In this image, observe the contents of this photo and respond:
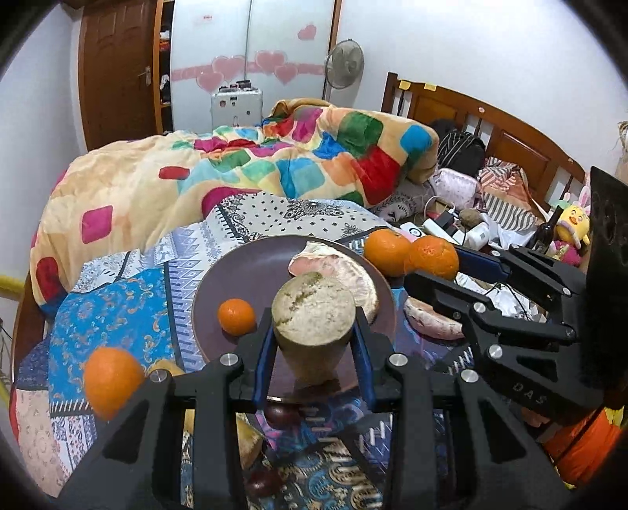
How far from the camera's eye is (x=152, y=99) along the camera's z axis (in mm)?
1573

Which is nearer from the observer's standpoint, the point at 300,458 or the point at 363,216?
the point at 300,458

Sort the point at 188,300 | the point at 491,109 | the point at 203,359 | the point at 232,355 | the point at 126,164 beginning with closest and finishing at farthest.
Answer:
the point at 232,355 < the point at 203,359 < the point at 188,300 < the point at 126,164 < the point at 491,109

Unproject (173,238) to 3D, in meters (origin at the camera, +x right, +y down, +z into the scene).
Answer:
(-0.255, -0.026, 0.381)

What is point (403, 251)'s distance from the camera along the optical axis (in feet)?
0.863

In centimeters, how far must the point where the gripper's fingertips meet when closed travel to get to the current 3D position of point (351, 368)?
8.3

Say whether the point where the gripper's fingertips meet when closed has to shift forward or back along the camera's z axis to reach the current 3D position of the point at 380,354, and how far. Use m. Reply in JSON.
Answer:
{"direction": "back", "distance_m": 0.049}

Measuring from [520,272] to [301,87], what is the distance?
2.251 meters

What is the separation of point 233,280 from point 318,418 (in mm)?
161

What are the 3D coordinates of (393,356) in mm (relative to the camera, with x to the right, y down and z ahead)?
(28, 37, 78)

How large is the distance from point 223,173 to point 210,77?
5.112 ft

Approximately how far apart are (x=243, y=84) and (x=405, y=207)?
1499mm

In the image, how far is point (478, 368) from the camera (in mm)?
79

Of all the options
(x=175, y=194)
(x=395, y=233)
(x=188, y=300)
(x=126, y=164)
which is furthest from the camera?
(x=126, y=164)

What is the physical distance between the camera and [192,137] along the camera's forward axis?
30.66 inches

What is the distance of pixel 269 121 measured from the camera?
1.026 metres

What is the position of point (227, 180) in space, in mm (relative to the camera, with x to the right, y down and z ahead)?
(-193, -161, 493)

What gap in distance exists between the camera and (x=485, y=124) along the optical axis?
0.925 meters

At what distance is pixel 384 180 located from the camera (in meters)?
0.617

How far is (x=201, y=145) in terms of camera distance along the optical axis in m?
0.761

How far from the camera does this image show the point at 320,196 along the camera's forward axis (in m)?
0.557

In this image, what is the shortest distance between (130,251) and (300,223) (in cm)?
32.6

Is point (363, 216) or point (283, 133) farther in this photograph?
point (283, 133)

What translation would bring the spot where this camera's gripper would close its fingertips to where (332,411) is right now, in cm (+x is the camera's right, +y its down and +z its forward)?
(1.4, 9.2, 3.2)

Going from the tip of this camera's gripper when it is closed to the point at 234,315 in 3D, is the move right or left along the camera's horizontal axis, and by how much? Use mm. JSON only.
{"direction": "left", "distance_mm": 67}

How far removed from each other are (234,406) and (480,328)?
4.31 inches

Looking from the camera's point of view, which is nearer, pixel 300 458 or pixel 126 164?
pixel 300 458
